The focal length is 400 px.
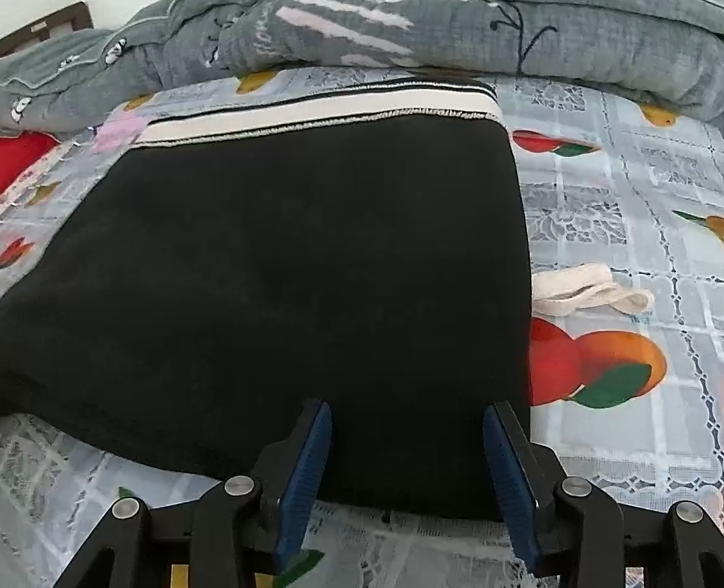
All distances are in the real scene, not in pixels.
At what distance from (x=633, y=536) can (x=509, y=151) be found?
6.81 inches

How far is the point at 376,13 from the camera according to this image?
0.349m

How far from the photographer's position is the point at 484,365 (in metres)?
0.122

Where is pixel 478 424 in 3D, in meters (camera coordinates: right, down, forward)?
(0.035, 0.040, 0.112)

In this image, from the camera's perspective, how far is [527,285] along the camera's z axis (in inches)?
5.39

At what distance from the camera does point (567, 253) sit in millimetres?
188

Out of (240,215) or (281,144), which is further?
(281,144)

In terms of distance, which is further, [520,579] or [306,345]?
[306,345]

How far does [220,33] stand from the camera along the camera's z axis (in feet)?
1.506

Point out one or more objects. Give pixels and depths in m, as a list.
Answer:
- bed (722, 322): 0.134 m
- loose white drawstring (590, 290): 0.163 m
- white striped waistband (324, 120): 0.226 m
- grey quilt (529, 20): 0.301 m

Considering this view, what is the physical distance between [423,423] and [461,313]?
0.041 meters

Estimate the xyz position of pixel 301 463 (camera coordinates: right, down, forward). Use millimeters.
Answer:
(-15, 39, 85)

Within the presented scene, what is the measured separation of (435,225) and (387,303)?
0.041 meters

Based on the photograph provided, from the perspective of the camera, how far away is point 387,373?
0.126 m

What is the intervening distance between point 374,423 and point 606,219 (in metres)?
0.187

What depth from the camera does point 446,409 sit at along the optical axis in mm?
117

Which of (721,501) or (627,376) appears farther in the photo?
(627,376)

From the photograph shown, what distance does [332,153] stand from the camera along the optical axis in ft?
0.657
